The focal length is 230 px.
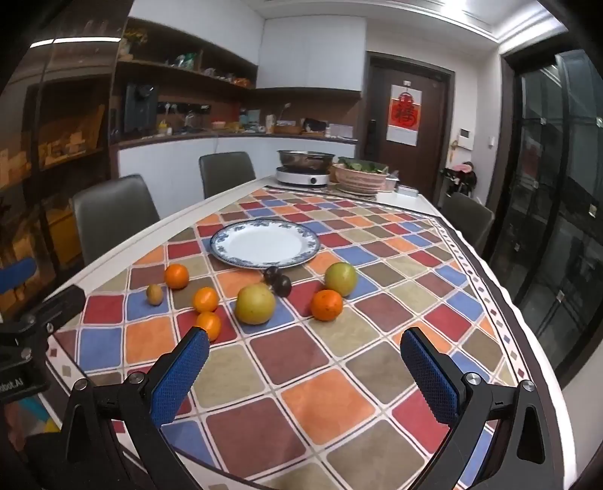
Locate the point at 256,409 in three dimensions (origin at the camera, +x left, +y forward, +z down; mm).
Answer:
(45, 178, 138)

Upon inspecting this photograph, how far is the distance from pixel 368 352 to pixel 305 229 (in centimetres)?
33.2

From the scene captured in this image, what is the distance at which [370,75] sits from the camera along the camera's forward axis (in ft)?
5.906

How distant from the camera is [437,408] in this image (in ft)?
0.203

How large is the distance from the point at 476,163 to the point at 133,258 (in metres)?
2.639

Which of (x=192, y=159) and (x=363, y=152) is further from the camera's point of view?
(x=363, y=152)

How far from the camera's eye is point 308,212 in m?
0.676

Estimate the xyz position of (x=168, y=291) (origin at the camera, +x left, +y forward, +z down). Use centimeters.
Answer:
(20.9, 31.0, 4.8)

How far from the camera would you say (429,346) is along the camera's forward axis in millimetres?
84

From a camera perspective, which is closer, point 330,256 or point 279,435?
point 279,435

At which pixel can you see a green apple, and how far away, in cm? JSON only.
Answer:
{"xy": [340, 279], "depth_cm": 31.9}

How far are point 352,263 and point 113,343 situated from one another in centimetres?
41.3

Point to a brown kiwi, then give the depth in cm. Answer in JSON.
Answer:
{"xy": [155, 294], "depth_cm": 26.8}

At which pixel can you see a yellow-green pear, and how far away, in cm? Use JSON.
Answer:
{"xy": [255, 304], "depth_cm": 25.3}

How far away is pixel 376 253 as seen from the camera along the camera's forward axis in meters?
0.477

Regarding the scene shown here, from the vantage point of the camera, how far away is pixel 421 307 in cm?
32.7

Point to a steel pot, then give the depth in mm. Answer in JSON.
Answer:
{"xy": [303, 166], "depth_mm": 943}

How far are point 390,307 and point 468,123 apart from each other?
2.557m

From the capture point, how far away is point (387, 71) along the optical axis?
180.1cm

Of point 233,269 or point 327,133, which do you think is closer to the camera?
point 233,269

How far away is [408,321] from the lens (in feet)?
0.979
